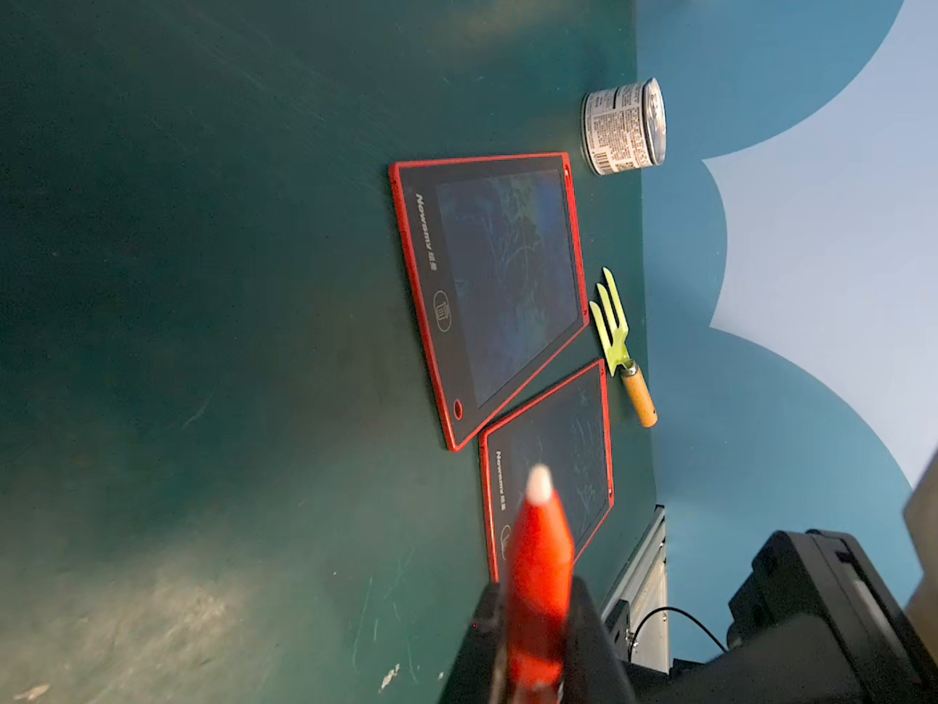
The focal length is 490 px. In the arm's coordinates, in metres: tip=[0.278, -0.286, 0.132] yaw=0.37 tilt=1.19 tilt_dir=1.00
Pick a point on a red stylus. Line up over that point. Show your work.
Red stylus: at (539, 548)
Where the gripper would land: (538, 590)
Error right in the image: about -0.013 m
Error up in the image: about 0.013 m
Image right, in the arm's axes = (cos(yaw), sin(yaw)) = (cos(0.37), sin(0.37)) = (0.932, 0.362)
Image up, in the arm's axes = (-sin(yaw), cos(yaw)) = (-0.362, 0.932)
Move = error right * image right + error up * image up = -0.013 * (0.932, 0.362) + 0.013 * (-0.362, 0.932) = (-0.017, 0.007) m
New position = tip + move = (0.278, -0.286) + (-0.017, 0.007) = (0.261, -0.279) m
Length of the move = sqrt((-0.017)^2 + 0.007^2) = 0.018 m
Lined up before moving (within 0.02 m)? 0.018 < 0.02, so yes
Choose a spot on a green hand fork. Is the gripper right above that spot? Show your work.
Green hand fork: at (612, 326)
Where the gripper would land: (538, 590)
Error right in the image: about 0.389 m
Error up in the image: about 0.080 m
Image right, in the arm's axes = (cos(yaw), sin(yaw)) = (cos(0.37), sin(0.37)) = (0.932, 0.362)
Image up, in the arm's axes = (-sin(yaw), cos(yaw)) = (-0.362, 0.932)
Move = error right * image right + error up * image up = 0.389 * (0.932, 0.362) + 0.080 * (-0.362, 0.932) = (0.334, 0.215) m
New position = tip + move = (0.278, -0.286) + (0.334, 0.215) = (0.612, -0.071) m
Length of the move = sqrt(0.334^2 + 0.215^2) = 0.397 m
Lined up (within 0.02 m)? 0.397 >= 0.02, so no
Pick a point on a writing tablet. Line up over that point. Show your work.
Writing tablet: at (485, 214)
Where the gripper would land: (538, 590)
Error right in the image: about 0.153 m (measured parallel to the ground, though from here the point appears left of the landing spot)
Error up in the image: about 0.126 m
Image right, in the arm's axes = (cos(yaw), sin(yaw)) = (cos(0.37), sin(0.37)) = (0.932, 0.362)
Image up, in the arm's axes = (-sin(yaw), cos(yaw)) = (-0.362, 0.932)
Move = error right * image right + error up * image up = 0.153 * (0.932, 0.362) + 0.126 * (-0.362, 0.932) = (0.097, 0.173) m
New position = tip + move = (0.278, -0.286) + (0.097, 0.173) = (0.375, -0.113) m
Length of the move = sqrt(0.097^2 + 0.173^2) = 0.198 m
Lined up before moving (within 0.02 m)? 0.198 >= 0.02, so no
